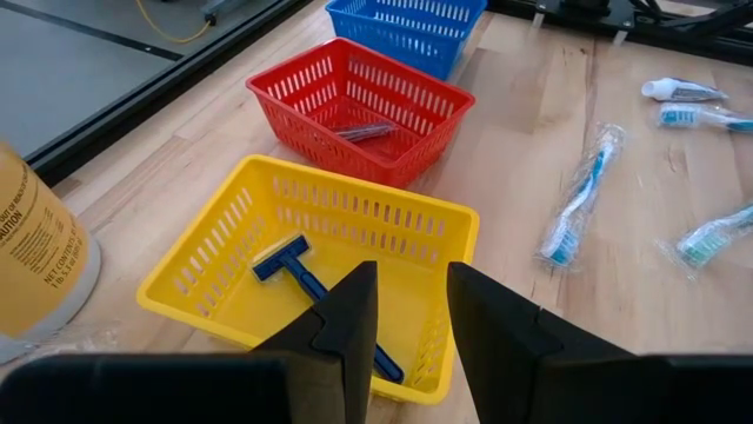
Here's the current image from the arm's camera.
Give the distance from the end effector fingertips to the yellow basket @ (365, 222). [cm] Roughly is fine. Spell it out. Fourteen centimetres
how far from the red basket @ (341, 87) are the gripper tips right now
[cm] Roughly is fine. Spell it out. Thirty-one centimetres
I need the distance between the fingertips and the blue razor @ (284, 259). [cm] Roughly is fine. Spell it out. Fifteen centimetres
